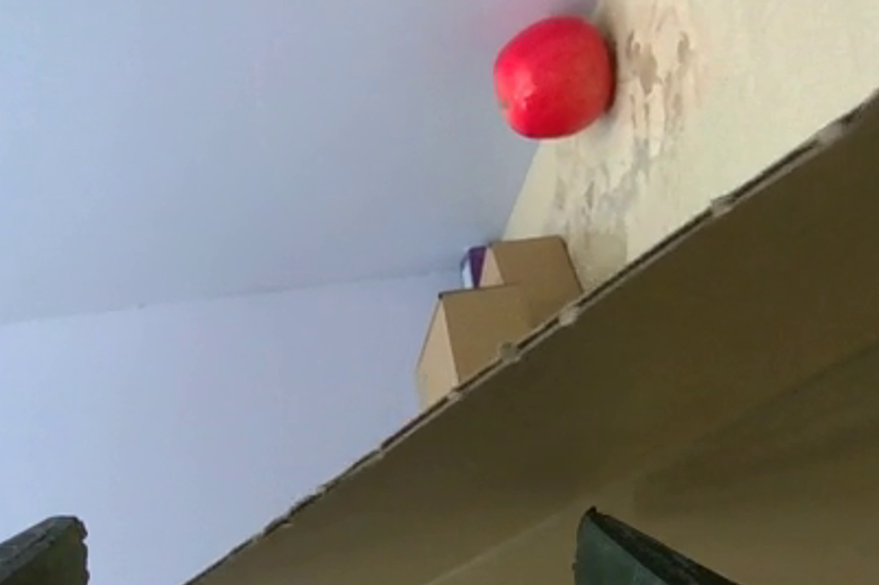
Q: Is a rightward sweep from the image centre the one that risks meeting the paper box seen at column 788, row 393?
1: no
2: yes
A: 2
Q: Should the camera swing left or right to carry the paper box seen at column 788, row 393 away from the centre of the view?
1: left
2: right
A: 1
